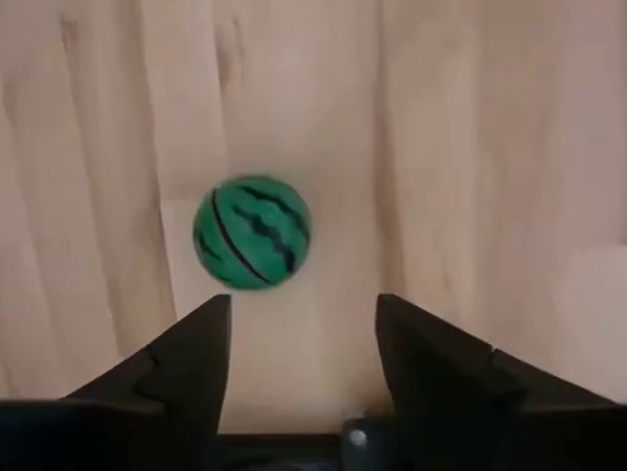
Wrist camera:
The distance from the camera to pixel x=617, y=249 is 25.1 centimetres.
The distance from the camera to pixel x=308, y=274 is 25.7 centimetres.
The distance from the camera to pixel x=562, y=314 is 25.9 centimetres.
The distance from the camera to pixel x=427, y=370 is 8.3 centimetres.
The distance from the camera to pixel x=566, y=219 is 24.8 centimetres.
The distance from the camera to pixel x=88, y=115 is 24.2 centimetres.
